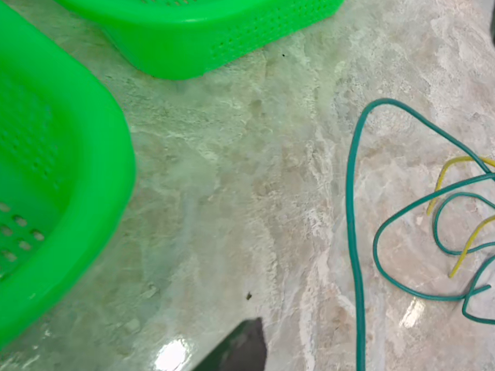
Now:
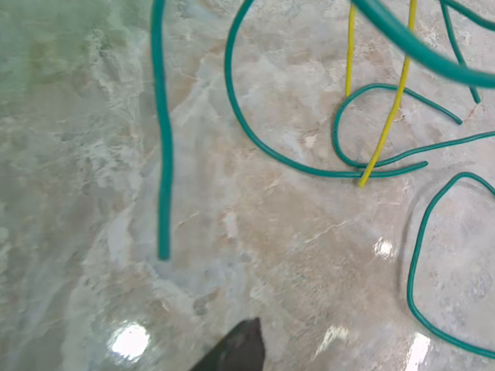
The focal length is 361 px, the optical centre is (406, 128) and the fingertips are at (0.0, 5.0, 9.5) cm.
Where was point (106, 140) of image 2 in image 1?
[316, 208]
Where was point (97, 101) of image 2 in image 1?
[312, 184]
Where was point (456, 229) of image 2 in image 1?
out of view
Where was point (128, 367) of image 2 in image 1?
[327, 342]
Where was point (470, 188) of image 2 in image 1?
out of view
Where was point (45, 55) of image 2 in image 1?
[288, 155]
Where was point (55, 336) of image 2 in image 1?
[296, 317]
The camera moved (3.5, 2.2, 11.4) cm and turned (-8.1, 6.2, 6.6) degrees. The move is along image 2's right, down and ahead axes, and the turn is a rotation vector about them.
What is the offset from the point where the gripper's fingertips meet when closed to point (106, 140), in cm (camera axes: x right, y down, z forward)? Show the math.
Match in image 1: (316, 208)
Lens distortion: small
With the camera's turn undone = (316, 208) rotated by (8.1, -6.2, -6.6) degrees = (283, 170)
Disparity in x = 283 - 106 = 177 px
Pixels from centre = 283 - 406 = -123 px
Depth = (focal length * move right - pixels from centre * move ahead) / disparity = (361 * 3.5 - (-123) * 11.4) / 177 = (1263.5 - (-1402.2)) / 177 = 2665.7 / 177 = 15.1 cm
Right of the camera = (x - centre x) * depth / focal length = (106 - 406) * 15.1 / 361 = -12.5 cm
Down from the camera = (y - centre y) * depth / focal length = (140 - 128) * 15.1 / 361 = 0.5 cm
From the fingertips = (right, down, depth) - fingertips = (-12.5, 0.5, 15.1) - (0.0, 5.0, 9.5) = (-12.5, -4.5, 5.6) cm
Would closing now pinch that exact spot? no
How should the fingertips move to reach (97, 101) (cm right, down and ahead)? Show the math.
Match in image 1: (312, 184)
Lens distortion: small
With the camera's turn undone = (312, 184) rotated by (8.1, -6.2, -6.6) degrees = (275, 146)
Disparity in x = 275 - 97 = 178 px
Pixels from centre = 275 - 406 = -131 px
Depth = (focal length * move right - pixels from centre * move ahead) / disparity = (361 * 3.5 - (-131) * 11.4) / 178 = (1263.5 - (-1493.4)) / 178 = 2756.9 / 178 = 15.5 cm
Right of the camera = (x - centre x) * depth / focal length = (97 - 406) * 15.5 / 361 = -13.3 cm
Down from the camera = (y - centre y) * depth / focal length = (101 - 128) * 15.5 / 361 = -1.2 cm
From the fingertips = (right, down, depth) - fingertips = (-13.3, -1.2, 15.5) - (0.0, 5.0, 9.5) = (-13.3, -6.2, 6.0) cm
Would closing now pinch that exact spot? no
